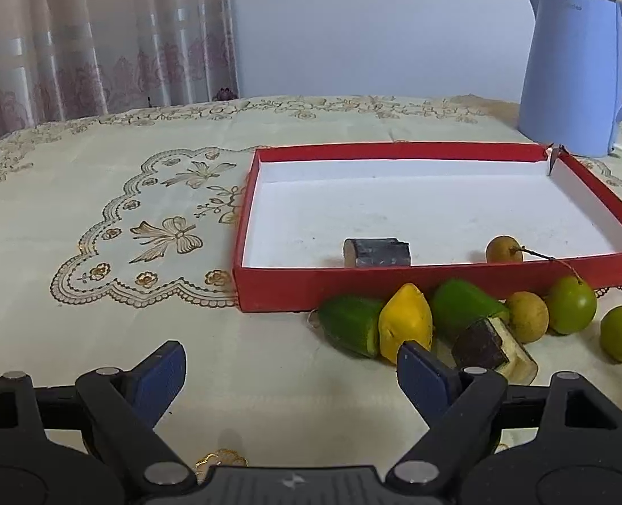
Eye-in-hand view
Input: At which pixel can you see a dark-skinned chunk, and how far away, in meters? It may not be in the frame, in which case answer "NOT_FOUND".
Output: column 495, row 348, 0.186 m
Input: depth check: the longan located at column 504, row 249 beyond the spot at column 145, row 12? True or false? It may not be in the frame, in which case answer "NOT_FOUND".
Output: false
Input: Give me the range from the camera to the spot at column 127, row 109. I need it in meters.
Output: about 1.000 m
Input: Given the spot at column 23, row 141 and the red box located at column 439, row 277, return the one closer to the camera. It may not be in the frame, in which case answer "NOT_FOUND".
Output: the red box located at column 439, row 277
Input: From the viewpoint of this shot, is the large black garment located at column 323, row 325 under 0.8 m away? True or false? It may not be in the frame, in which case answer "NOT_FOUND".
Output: NOT_FOUND
Input: How far is the embroidered cream tablecloth located at column 69, row 220 from where the picture was taken? I need it in meters. It may not be in the frame, in which case answer "NOT_FOUND".
Output: about 0.358 m
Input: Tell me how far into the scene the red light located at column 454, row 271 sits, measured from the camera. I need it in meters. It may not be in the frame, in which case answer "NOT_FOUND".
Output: NOT_FOUND
Input: Along the viewing direction, how far away is the spot at column 487, row 317? I need it in meters.
Output: about 0.205 m
